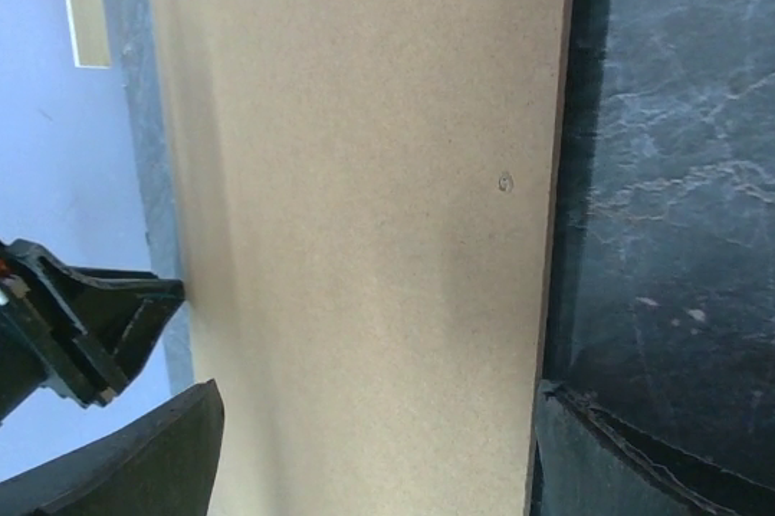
Prompt: Is the brown backing board at (361, 94) left or right of the gripper, and by how much? (in centimetres) Use a full sentence.
Response: Taken left-right from the claw, the brown backing board at (361, 94) is located 0.5 centimeters to the left.

Prompt: How much more forward travel do the fingers need to be level with the brown backing board at (361, 94)? (in centimetres) Use a full sentence.
Response: The remaining forward travel before the fingers are even with the brown backing board at (361, 94) is 10.4 centimeters.

